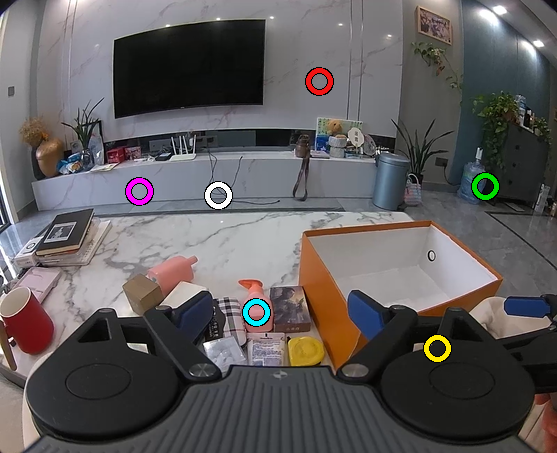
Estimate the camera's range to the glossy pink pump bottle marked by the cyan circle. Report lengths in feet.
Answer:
1.2 feet
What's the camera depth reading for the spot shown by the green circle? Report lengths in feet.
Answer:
6.9 feet
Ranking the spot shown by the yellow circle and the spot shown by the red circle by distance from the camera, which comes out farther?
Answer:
The spot shown by the red circle
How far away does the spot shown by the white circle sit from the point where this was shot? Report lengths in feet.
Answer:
6.1 feet
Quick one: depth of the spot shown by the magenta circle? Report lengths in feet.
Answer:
5.9 feet
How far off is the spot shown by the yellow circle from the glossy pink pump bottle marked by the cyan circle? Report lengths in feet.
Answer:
1.1 feet
